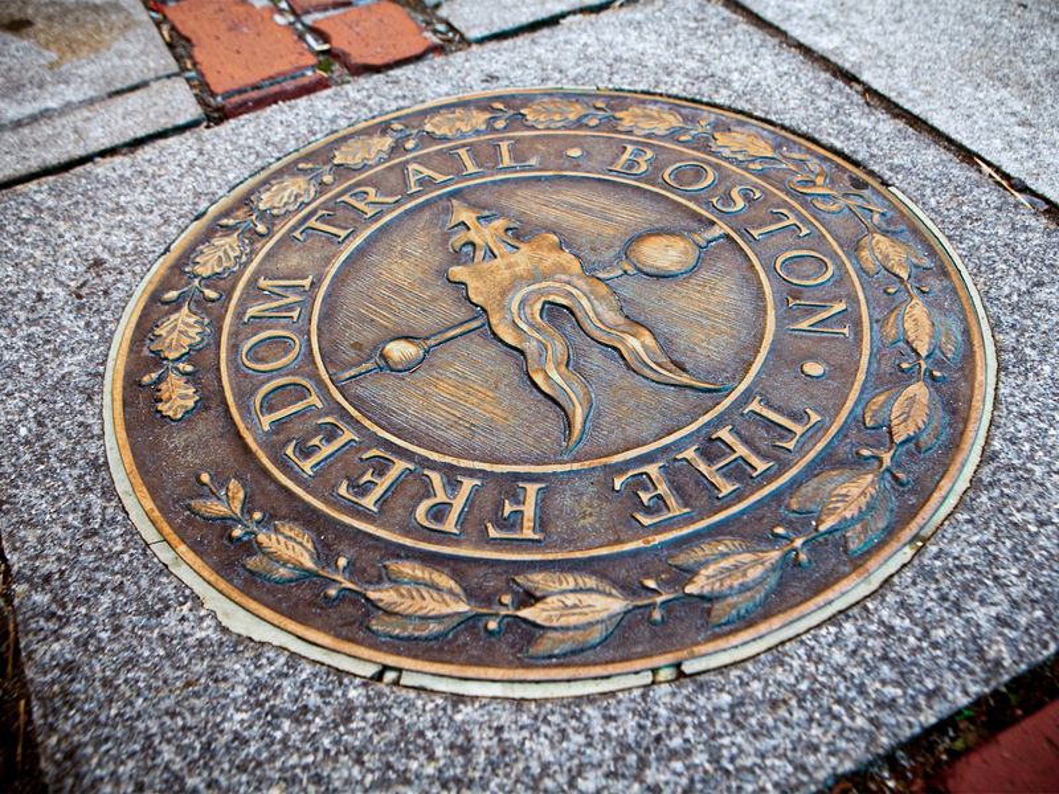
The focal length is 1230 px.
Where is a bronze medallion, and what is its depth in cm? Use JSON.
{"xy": [551, 393], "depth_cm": 49.2}
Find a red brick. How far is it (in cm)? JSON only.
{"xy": [273, 94], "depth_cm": 66.8}
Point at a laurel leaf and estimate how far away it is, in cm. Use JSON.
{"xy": [573, 609], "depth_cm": 43.7}
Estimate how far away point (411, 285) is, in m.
0.543
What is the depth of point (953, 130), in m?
0.610
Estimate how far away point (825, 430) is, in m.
0.479
